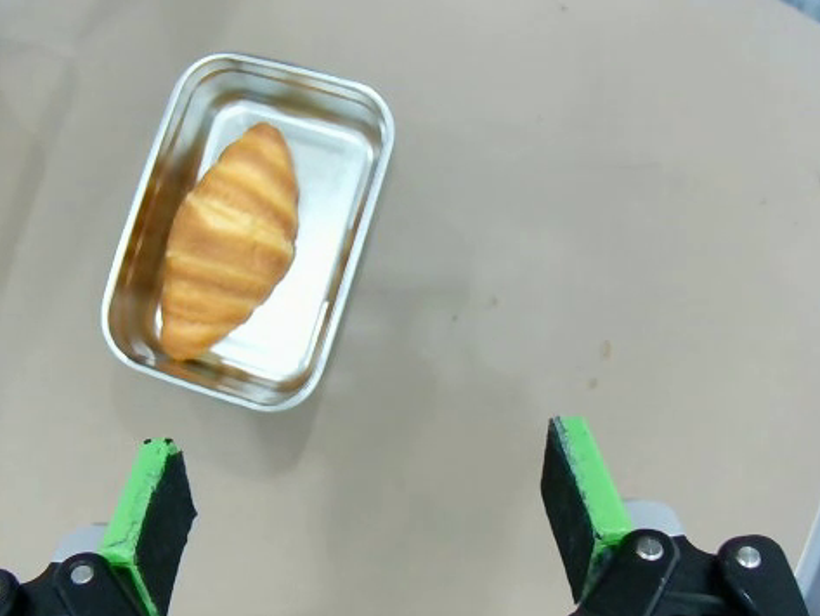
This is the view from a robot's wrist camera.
- the bread near (233, 233) overall length (mm): 116
- the bread near (233, 233) width, estimated (mm): 68
